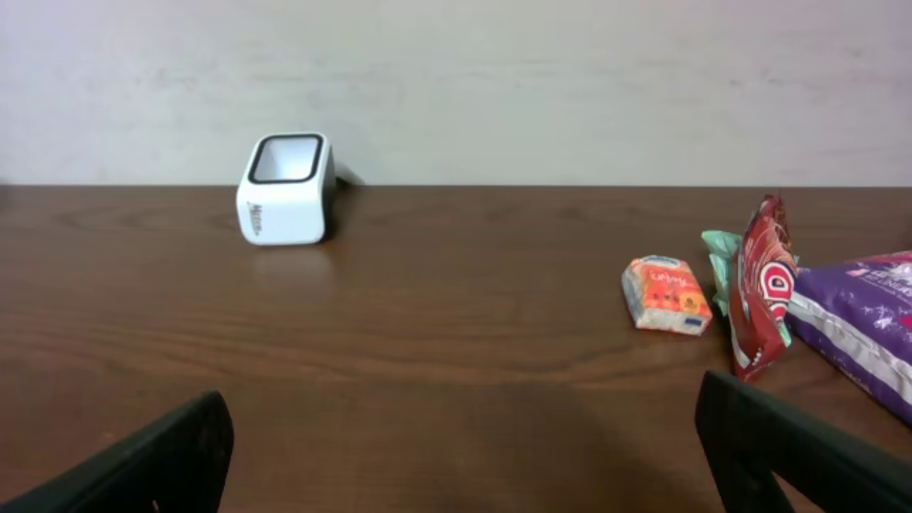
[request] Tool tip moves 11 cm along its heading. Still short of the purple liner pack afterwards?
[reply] Yes
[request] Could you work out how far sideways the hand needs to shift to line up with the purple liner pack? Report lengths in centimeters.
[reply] Right 26.4 cm
